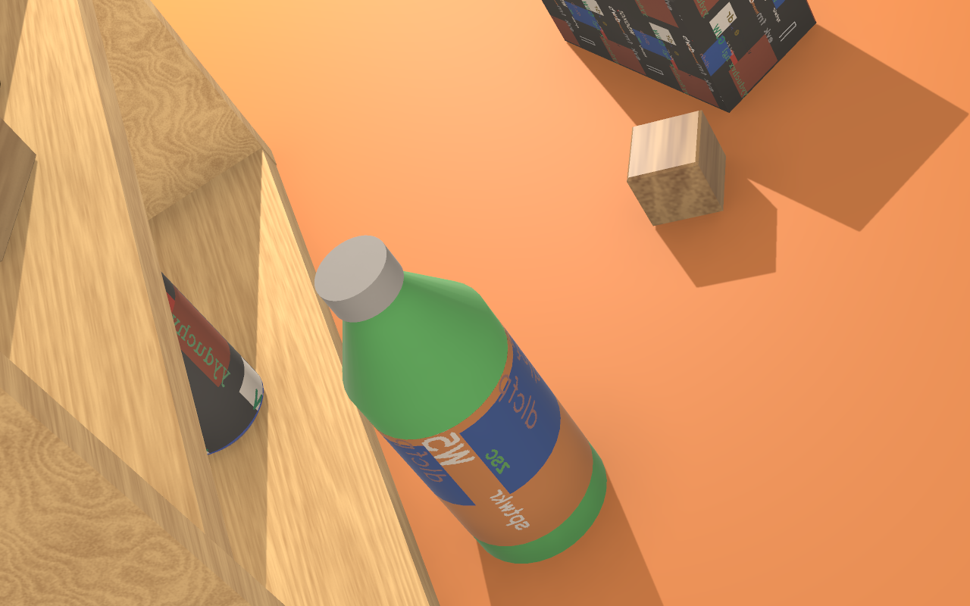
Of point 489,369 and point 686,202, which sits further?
point 686,202

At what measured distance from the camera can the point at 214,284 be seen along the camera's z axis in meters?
0.861

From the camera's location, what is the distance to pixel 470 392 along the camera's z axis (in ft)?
1.959

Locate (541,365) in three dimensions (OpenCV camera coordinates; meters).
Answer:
(0.026, 0.029, 0.738)

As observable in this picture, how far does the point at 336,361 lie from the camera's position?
78.0 centimetres

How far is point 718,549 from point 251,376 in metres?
0.258

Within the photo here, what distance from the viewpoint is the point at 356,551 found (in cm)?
69.9

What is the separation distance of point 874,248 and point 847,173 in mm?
48

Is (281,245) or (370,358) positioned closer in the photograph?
(370,358)

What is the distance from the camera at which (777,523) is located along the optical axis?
62.9cm

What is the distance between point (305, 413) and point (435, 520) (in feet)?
0.315

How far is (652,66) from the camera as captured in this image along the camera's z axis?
31.92 inches

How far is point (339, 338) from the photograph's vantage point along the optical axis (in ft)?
2.660

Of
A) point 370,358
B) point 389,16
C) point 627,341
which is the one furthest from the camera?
point 389,16

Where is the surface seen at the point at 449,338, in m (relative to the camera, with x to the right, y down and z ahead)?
(-0.013, 0.013, 0.592)

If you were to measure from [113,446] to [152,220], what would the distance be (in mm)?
436

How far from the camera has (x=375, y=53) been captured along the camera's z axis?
0.954m
